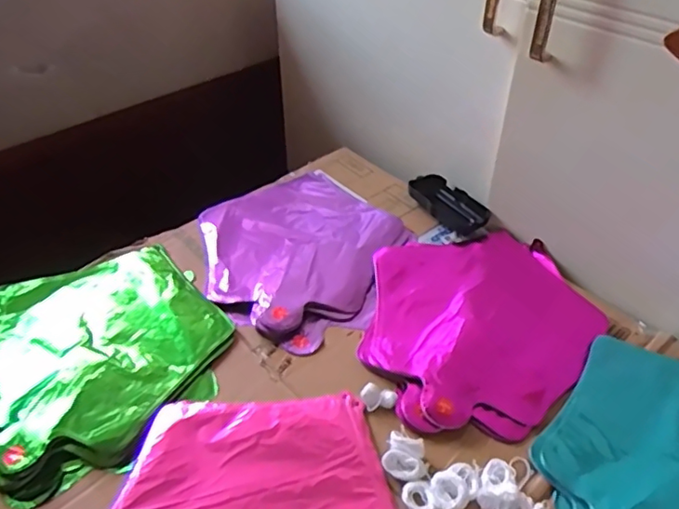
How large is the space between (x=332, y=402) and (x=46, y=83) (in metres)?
0.759

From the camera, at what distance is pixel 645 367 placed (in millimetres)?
570

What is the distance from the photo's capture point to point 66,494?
1.606ft

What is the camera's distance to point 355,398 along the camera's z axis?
21.14 inches

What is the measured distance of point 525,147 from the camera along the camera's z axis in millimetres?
637

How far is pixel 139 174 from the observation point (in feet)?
3.714

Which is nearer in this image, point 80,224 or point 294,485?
point 294,485

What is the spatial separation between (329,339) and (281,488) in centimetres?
16.2

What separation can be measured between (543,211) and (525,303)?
11.4cm

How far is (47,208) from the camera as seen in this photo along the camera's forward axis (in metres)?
1.063

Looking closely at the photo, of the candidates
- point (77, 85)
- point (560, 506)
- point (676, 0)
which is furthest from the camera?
point (77, 85)

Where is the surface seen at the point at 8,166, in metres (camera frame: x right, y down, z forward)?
(-0.552, -0.148, 0.968)

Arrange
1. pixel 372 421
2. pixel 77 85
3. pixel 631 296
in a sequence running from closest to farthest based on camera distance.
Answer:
1. pixel 372 421
2. pixel 631 296
3. pixel 77 85

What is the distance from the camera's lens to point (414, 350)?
0.572m

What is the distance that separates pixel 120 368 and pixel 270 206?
0.922ft

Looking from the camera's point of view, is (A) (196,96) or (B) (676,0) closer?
(B) (676,0)

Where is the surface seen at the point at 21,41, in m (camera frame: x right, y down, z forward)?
(-0.478, -0.321, 0.863)

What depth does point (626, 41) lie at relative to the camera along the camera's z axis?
0.509m

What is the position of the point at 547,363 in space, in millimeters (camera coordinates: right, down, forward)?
(199, 104, 571)

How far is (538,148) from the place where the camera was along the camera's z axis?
62.9 centimetres

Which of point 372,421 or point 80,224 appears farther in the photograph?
point 80,224

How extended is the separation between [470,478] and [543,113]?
363 millimetres

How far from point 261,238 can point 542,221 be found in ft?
1.071
